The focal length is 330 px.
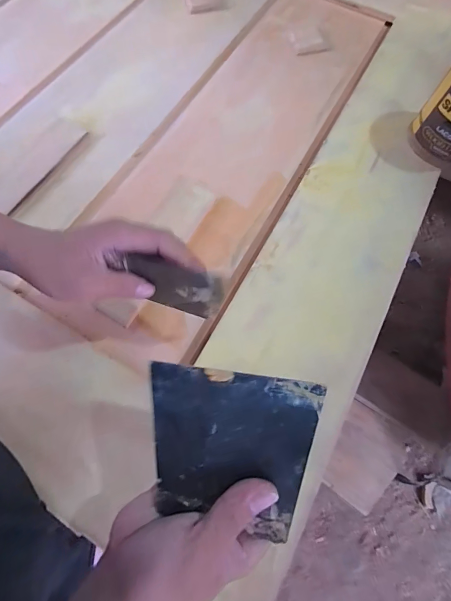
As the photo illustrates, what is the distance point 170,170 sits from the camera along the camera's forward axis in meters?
0.447

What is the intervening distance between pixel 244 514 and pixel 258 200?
0.345m

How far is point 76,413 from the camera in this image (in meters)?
0.364

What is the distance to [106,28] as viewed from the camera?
0.518m

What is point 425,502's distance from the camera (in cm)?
113.0

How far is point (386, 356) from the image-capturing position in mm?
1139

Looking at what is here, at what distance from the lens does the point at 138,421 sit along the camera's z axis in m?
0.364

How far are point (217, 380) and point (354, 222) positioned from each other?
0.293m

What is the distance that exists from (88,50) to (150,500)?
0.641 metres

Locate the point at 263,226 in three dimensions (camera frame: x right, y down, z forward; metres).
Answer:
(0.053, -0.106, 0.420)

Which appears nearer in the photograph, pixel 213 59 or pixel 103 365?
pixel 103 365

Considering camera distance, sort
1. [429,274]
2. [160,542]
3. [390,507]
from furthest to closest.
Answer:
1. [429,274]
2. [390,507]
3. [160,542]

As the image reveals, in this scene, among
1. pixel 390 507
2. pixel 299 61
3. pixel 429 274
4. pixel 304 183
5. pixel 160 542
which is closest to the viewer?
pixel 160 542

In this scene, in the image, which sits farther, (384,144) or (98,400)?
(384,144)

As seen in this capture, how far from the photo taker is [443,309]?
3.934ft

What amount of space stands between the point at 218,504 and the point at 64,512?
203 millimetres

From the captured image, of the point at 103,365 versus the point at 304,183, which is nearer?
the point at 103,365

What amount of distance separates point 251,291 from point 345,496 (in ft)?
3.242

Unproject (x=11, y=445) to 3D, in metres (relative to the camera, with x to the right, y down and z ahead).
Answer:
(-0.208, 0.132, 0.355)

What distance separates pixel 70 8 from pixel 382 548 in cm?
158.0

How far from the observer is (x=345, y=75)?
0.493 m

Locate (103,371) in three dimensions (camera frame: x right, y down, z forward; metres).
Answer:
(-0.129, 0.067, 0.373)

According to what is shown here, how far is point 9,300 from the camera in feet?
1.312
